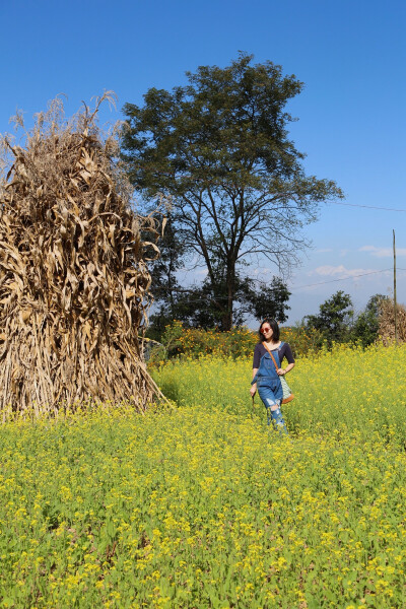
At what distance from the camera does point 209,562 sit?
4285 mm

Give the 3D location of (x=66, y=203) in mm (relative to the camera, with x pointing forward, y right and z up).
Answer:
(9039, -2089, 1545)

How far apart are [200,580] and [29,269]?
247 inches

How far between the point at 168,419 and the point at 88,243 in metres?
2.98

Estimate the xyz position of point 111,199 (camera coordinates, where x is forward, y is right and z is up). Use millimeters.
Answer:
(9508, -1478, 1691)

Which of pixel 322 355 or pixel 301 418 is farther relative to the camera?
pixel 322 355

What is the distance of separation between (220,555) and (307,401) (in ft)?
21.2

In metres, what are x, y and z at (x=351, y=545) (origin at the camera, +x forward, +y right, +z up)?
(4.56, 1.15, -1.86)

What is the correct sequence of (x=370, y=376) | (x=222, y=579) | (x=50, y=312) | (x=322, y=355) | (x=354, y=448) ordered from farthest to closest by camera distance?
(x=322, y=355) → (x=370, y=376) → (x=50, y=312) → (x=354, y=448) → (x=222, y=579)

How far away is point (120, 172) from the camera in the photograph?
32.1 ft

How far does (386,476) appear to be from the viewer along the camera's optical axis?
594 cm

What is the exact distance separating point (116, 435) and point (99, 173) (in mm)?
4264

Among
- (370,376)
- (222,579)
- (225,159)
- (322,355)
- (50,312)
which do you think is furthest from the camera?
(225,159)

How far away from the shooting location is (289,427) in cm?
984

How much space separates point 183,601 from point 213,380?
9.04m

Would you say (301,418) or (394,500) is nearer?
(394,500)

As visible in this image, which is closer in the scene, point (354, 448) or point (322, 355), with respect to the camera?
point (354, 448)

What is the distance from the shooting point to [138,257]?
9859 mm

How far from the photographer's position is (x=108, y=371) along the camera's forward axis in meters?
9.12

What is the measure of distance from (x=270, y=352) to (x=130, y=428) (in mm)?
2314

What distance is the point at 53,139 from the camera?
957cm

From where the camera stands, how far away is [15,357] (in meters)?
9.12

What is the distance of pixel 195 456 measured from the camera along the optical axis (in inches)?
251
